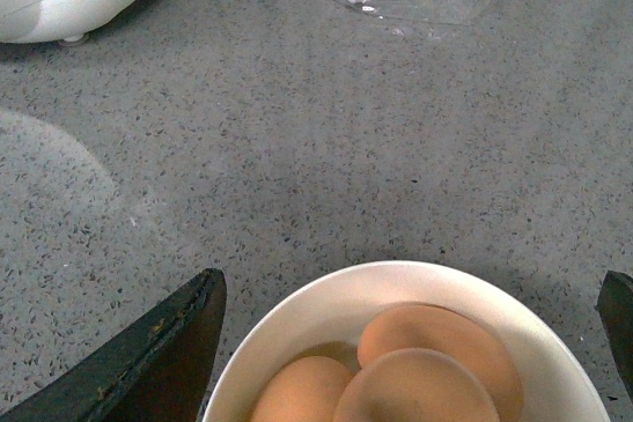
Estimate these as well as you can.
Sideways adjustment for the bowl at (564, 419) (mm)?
Right by 52 mm.
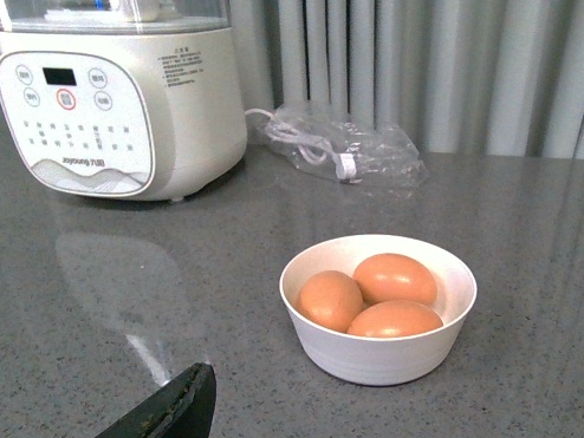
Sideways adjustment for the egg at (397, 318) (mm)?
Right by 12 mm.
